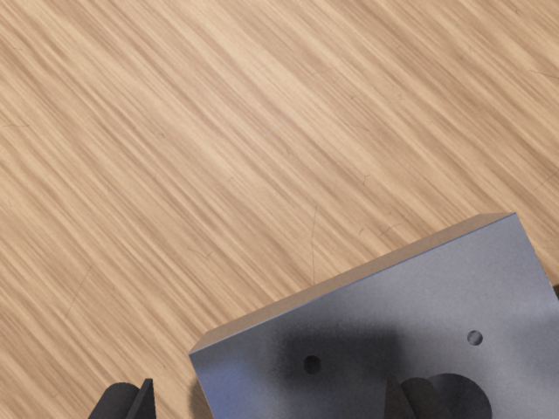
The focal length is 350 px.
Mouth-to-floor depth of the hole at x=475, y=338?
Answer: 0.3 inches
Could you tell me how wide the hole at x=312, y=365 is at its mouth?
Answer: 0.3 inches
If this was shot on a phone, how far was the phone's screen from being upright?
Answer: 86°
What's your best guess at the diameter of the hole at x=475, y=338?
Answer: 0.2 inches
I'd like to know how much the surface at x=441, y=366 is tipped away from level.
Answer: 0°
